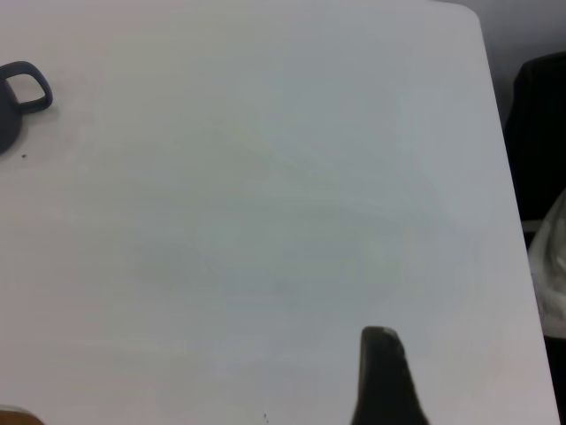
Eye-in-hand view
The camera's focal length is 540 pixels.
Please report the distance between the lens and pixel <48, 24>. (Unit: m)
0.628

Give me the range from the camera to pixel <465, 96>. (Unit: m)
0.618

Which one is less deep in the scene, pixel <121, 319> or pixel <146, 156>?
pixel <121, 319>

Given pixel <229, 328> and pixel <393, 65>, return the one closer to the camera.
pixel <229, 328>

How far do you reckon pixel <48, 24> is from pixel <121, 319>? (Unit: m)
0.376

